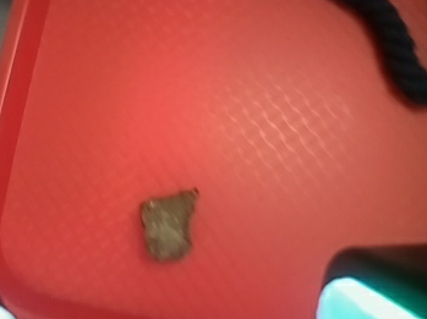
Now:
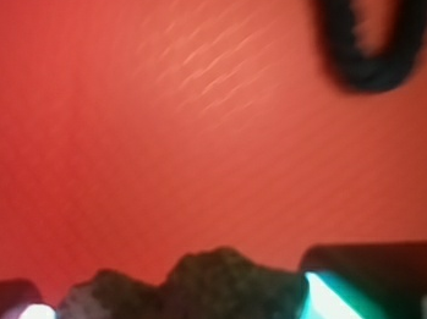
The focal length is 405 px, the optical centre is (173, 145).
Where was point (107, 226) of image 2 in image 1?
[218, 232]
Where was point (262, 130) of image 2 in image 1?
[344, 144]
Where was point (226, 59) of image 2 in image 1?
[307, 88]
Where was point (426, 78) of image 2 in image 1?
out of view
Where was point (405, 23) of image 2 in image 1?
out of view
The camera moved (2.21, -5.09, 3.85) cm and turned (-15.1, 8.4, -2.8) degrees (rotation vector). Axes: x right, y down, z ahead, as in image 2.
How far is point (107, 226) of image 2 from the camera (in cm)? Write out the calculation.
Match in image 1: (218, 232)
Lens distortion: small
With the camera's turn undone = (218, 232) rotated by (15.1, -8.4, 2.8) degrees = (156, 124)
Shift in y = 124 - 226 = -102 px
Pixels from centre = 124 - 145 = -21 px
Depth = (focal length * move down - pixels from centre * move ahead) / shift = (405 * (-5.09) - (-21) * 3.85) / (-102) = (-2061.45 - (-80.85)) / (-102) = -1980.6 / (-102) = 19.4 cm
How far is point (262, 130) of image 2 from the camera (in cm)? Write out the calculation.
Match in image 1: (344, 144)
Lens distortion: small
With the camera's turn undone = (344, 144) rotated by (15.1, -8.4, 2.8) degrees = (284, 44)
Shift in y = 44 - 130 = -86 px
Pixels from centre = 44 - 145 = -101 px
Depth = (focal length * move down - pixels from centre * move ahead) / shift = (405 * (-5.09) - (-101) * 3.85) / (-86) = (-2061.45 - (-388.85)) / (-86) = -1672.6 / (-86) = 19.4 cm
